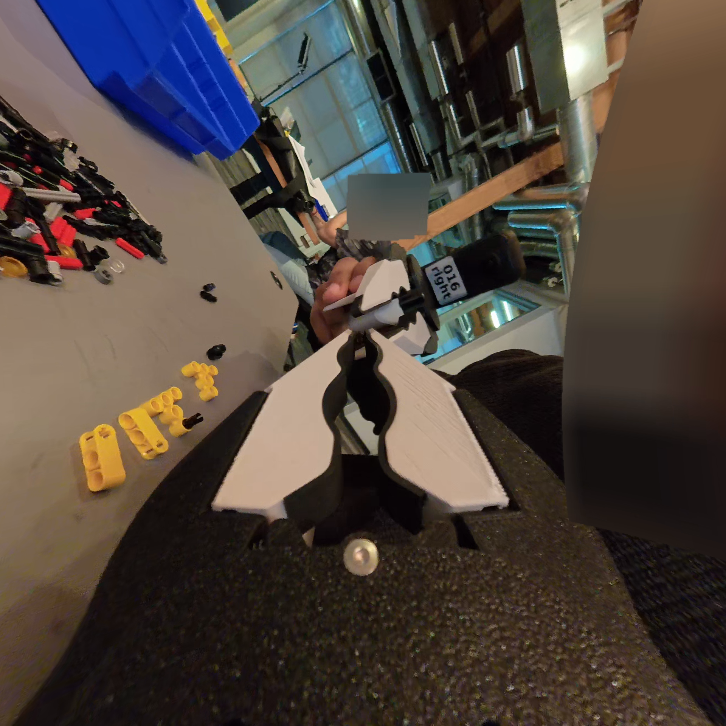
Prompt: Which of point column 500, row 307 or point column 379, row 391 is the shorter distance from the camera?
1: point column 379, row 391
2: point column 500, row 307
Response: 1

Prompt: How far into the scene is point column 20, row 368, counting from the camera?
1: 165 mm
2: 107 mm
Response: 2

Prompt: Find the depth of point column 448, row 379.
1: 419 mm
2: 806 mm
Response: 1

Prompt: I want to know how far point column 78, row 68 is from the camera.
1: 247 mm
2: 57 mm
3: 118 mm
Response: 1

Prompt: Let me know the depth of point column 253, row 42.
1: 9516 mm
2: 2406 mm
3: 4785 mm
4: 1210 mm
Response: 3

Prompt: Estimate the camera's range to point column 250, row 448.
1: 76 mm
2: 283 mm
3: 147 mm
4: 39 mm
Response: 1

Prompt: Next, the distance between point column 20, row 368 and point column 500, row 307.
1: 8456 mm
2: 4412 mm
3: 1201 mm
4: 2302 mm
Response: 2

